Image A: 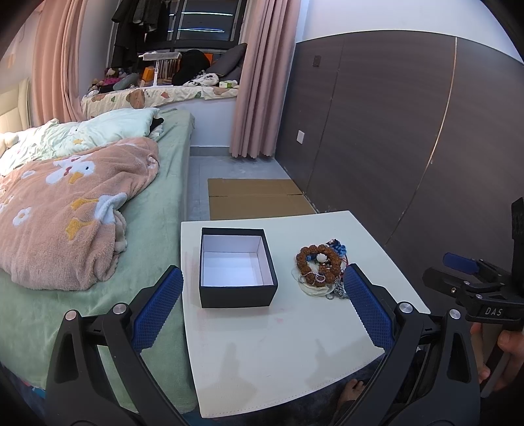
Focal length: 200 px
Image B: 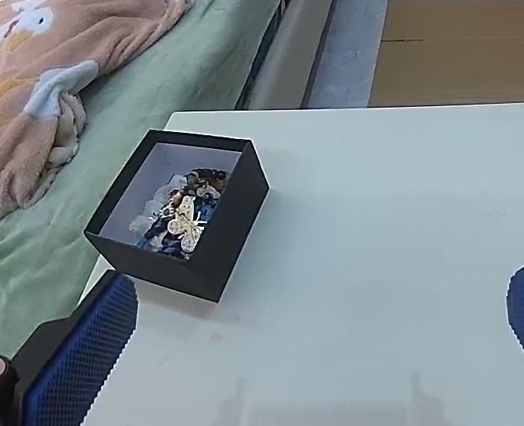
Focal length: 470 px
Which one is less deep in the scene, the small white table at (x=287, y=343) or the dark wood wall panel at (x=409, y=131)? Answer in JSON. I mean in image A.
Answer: {"value": "small white table"}
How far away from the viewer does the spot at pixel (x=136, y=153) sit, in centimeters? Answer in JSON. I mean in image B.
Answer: {"value_cm": 40.5}
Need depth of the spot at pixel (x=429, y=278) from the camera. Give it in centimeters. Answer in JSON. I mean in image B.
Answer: {"value_cm": 32.2}
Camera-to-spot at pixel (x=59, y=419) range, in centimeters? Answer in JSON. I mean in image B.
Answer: {"value_cm": 7.8}
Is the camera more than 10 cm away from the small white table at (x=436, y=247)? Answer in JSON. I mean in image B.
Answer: {"value": true}
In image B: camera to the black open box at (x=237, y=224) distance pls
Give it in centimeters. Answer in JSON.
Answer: {"value_cm": 37.4}
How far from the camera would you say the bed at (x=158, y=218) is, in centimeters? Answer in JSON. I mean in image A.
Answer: {"value_cm": 41.3}
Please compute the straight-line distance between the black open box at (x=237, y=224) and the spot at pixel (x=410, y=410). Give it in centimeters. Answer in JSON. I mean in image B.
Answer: {"value_cm": 19.2}
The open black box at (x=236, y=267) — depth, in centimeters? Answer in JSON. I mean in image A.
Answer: {"value_cm": 34.4}
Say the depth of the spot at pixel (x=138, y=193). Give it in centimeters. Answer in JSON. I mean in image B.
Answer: {"value_cm": 41.1}
